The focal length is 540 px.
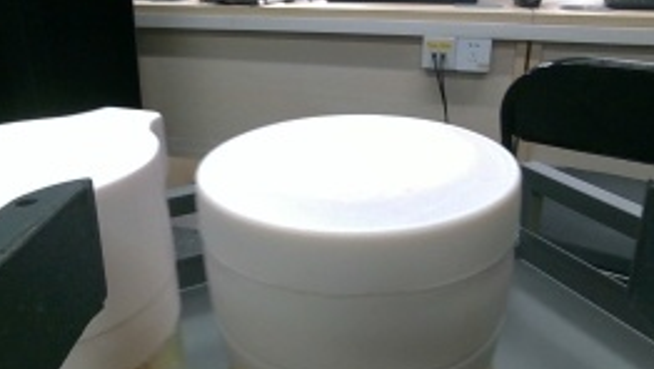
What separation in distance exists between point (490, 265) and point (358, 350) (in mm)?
29

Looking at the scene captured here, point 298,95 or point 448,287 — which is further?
point 298,95

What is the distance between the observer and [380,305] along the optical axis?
3.70 inches

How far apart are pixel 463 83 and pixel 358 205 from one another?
1.436 m

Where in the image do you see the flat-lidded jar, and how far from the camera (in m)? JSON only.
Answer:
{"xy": [358, 263], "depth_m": 0.092}

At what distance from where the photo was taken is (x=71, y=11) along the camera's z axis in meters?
1.352

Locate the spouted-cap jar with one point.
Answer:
(133,230)

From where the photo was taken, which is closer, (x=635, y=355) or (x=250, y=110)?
(x=635, y=355)

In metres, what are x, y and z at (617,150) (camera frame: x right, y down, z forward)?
(0.474, -0.055, 0.891)

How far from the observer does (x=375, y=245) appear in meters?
0.091

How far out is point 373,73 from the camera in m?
1.529

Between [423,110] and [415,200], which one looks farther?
[423,110]

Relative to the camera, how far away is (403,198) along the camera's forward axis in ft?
0.335

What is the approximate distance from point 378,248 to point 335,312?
0.045ft

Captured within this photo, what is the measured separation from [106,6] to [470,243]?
4.757 feet

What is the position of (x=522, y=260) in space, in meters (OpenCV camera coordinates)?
(0.124, 0.048, 0.350)

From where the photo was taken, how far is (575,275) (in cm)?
32.0

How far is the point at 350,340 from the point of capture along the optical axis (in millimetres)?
96

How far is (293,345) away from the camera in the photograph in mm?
99
